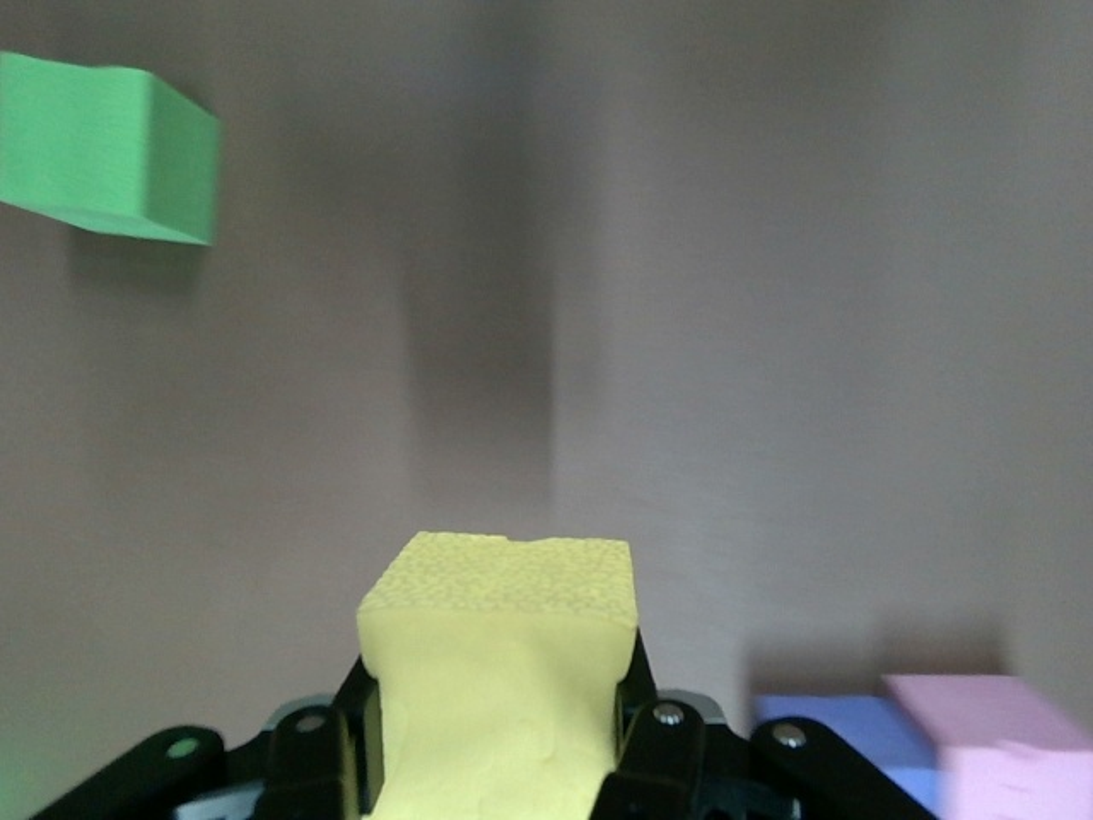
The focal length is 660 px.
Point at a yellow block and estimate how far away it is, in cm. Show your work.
Pixel: (499, 639)
Edges: (373, 676), (624, 676)
Span in pixels = 624 − 373 = 251 px
Real span ≈ 5.1 cm
Depth = focal length × real span ÷ span in pixels = 660 × 5.1 ÷ 251 = 13.4 cm
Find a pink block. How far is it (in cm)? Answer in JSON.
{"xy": [1015, 759], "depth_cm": 26.6}
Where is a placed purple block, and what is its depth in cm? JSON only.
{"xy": [871, 725], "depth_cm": 28.6}
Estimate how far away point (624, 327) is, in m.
0.317
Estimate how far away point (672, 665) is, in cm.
33.1
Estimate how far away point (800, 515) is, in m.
0.319
